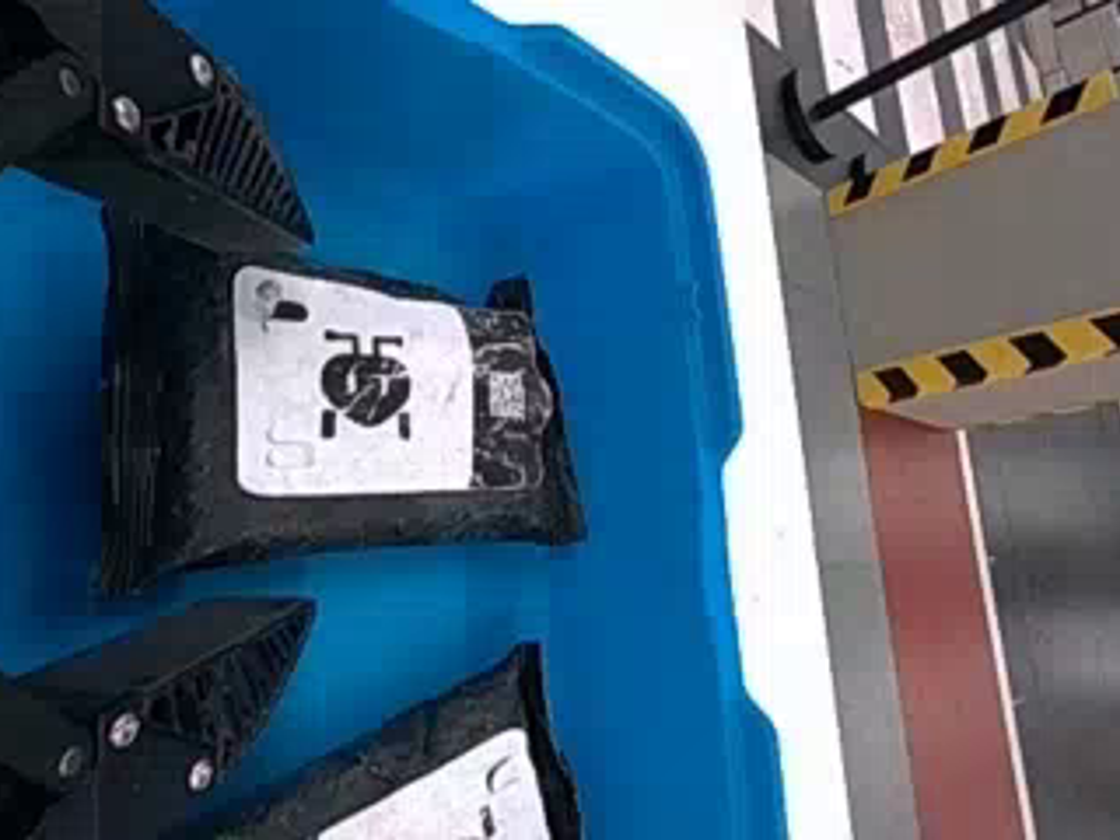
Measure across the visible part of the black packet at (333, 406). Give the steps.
True span ~ 12.7 cm
Opposite edges: (106, 402), (558, 411)
Span in the image = sqrt((558 - 106)**2 + (411 - 402)**2) = 452 px
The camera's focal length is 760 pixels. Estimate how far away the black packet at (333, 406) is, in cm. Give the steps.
Distance from the camera = focal length * true span / span in the image = 760 * 12.7 / 452 = 21.4 cm
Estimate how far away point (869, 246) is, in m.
2.31
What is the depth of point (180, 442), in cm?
17.0
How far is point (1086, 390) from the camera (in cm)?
226.0
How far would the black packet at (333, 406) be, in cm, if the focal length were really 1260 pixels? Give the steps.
Distance from the camera = focal length * true span / span in the image = 1260 * 12.7 / 452 = 35.4 cm
